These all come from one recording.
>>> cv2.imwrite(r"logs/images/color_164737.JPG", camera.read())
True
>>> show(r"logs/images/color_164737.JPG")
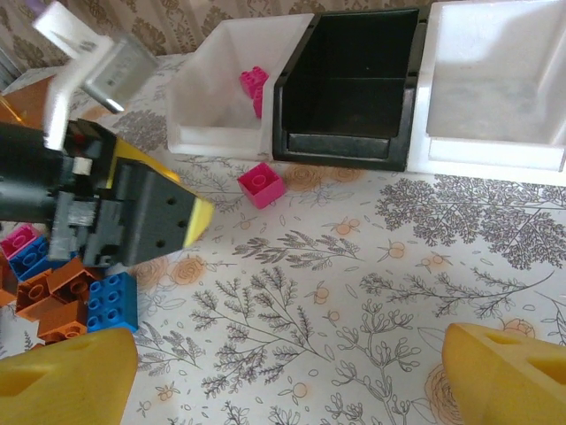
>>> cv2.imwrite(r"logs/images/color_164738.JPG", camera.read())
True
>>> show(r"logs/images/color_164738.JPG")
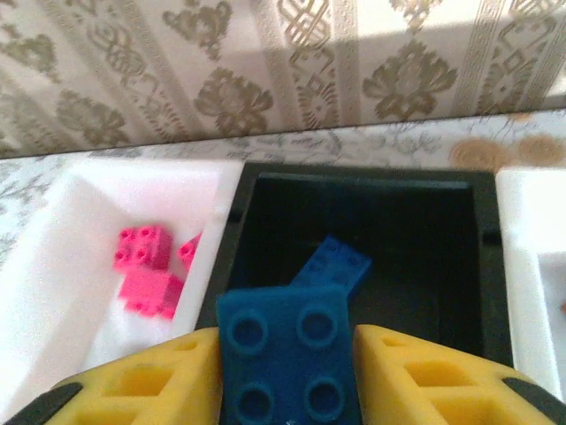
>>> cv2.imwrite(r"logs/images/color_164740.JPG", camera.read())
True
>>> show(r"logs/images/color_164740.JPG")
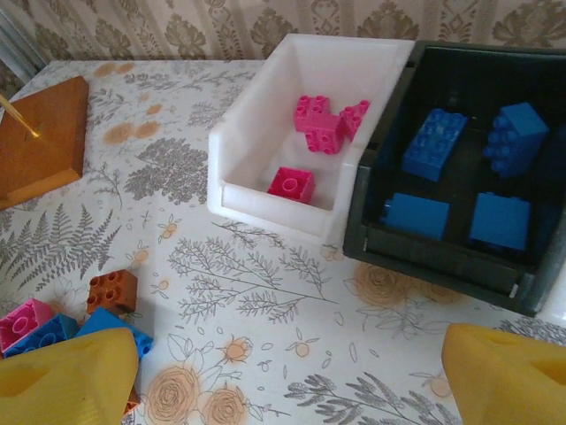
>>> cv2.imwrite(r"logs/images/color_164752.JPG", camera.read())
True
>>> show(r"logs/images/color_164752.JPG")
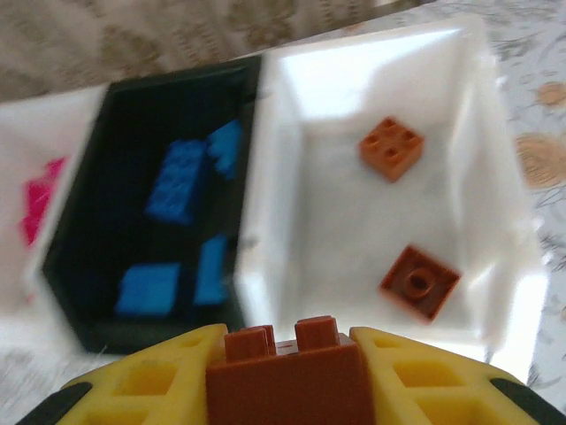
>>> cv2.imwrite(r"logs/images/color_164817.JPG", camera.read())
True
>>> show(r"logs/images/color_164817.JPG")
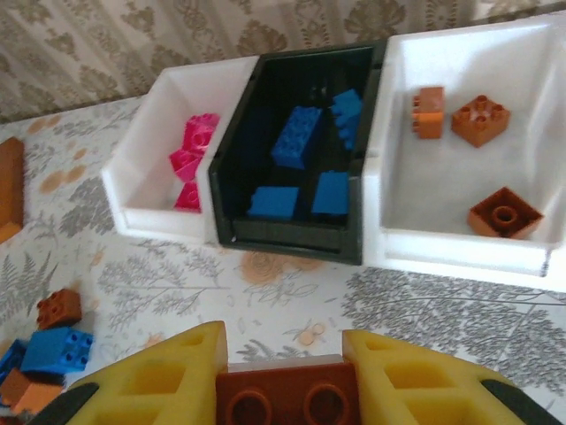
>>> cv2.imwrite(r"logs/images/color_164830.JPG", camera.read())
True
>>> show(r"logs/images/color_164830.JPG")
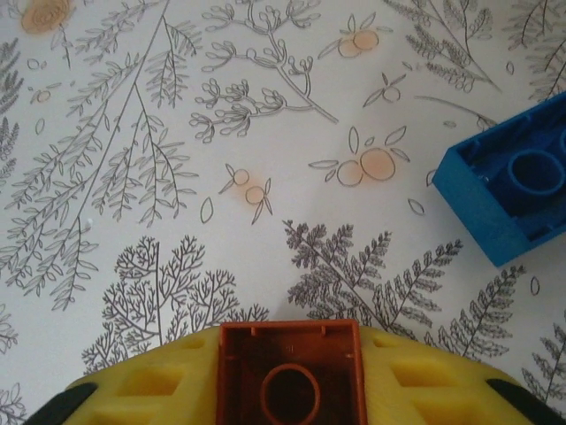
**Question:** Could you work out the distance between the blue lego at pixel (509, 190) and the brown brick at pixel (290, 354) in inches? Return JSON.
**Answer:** {"value_in": 2.8}

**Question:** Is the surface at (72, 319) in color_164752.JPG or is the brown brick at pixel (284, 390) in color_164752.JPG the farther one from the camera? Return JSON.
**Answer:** {"value": "surface at (72, 319) in color_164752.JPG"}

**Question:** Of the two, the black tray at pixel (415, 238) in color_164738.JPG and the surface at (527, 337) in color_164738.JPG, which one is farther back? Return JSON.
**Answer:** {"value": "black tray at pixel (415, 238) in color_164738.JPG"}

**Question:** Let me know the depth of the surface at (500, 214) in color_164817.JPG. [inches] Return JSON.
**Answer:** {"value_in": 9.3}

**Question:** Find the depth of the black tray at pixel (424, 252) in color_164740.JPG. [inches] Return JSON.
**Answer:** {"value_in": 8.6}

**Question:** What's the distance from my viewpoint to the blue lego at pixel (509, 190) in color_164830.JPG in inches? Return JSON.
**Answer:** {"value_in": 3.5}

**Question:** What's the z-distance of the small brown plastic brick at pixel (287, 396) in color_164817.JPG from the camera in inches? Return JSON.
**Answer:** {"value_in": 2.9}

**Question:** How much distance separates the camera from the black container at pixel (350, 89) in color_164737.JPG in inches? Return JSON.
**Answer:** {"value_in": 16.1}

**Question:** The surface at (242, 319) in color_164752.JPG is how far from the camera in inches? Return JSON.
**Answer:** {"value_in": 6.6}

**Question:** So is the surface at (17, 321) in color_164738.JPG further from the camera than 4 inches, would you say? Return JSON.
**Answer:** {"value": true}

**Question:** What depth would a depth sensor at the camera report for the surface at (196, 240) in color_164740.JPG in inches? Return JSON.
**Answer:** {"value_in": 12.4}

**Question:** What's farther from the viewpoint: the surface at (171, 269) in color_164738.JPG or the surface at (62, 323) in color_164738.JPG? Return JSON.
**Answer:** {"value": "surface at (171, 269) in color_164738.JPG"}

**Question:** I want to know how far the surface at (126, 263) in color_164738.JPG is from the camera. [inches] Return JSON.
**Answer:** {"value_in": 9.2}

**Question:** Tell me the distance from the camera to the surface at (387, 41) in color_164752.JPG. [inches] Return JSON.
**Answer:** {"value_in": 7.4}

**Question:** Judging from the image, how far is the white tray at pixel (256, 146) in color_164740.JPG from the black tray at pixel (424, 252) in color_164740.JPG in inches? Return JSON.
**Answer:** {"value_in": 6.9}

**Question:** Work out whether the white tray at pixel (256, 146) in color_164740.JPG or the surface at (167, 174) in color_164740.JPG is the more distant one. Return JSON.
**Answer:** {"value": "surface at (167, 174) in color_164740.JPG"}

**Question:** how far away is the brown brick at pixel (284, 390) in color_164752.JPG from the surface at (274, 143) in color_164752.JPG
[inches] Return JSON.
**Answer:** {"value_in": 5.4}

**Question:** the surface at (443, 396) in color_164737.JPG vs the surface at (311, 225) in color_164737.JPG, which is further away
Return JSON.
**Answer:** {"value": "surface at (311, 225) in color_164737.JPG"}

